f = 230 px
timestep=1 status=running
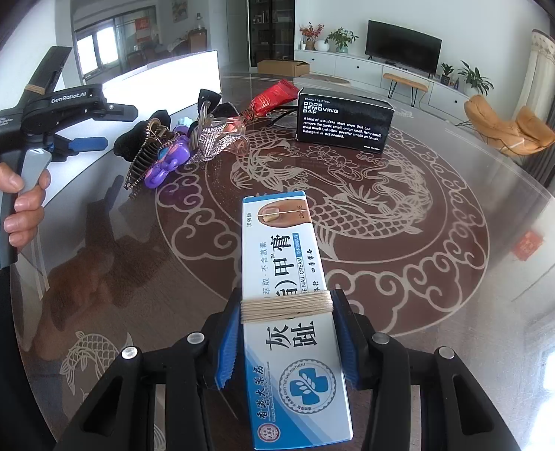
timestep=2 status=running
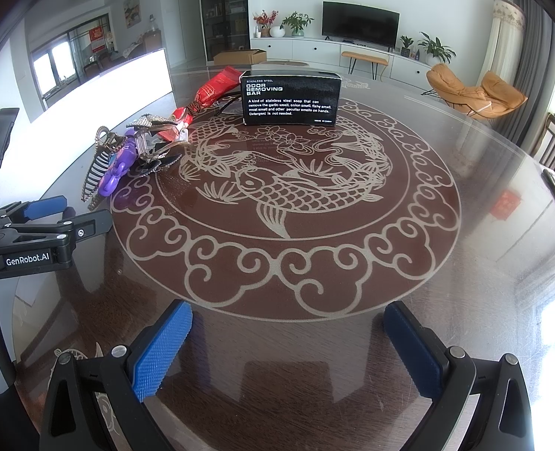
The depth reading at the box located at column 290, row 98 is 222 mm.
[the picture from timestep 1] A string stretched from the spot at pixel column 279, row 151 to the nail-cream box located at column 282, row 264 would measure 165 mm.
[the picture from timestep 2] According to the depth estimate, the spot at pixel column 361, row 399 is 85 mm from the camera.
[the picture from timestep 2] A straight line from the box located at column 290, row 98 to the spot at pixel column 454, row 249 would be 216 mm long.
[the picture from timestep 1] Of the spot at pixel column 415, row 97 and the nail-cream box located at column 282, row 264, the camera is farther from the spot at pixel column 415, row 97.
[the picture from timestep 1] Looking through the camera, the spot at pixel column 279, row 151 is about 249 mm away.
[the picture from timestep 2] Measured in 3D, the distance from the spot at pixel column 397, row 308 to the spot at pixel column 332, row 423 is 67 mm.
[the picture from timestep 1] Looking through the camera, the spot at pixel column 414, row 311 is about 123 mm away.
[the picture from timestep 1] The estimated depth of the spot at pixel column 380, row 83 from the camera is 2150 mm.
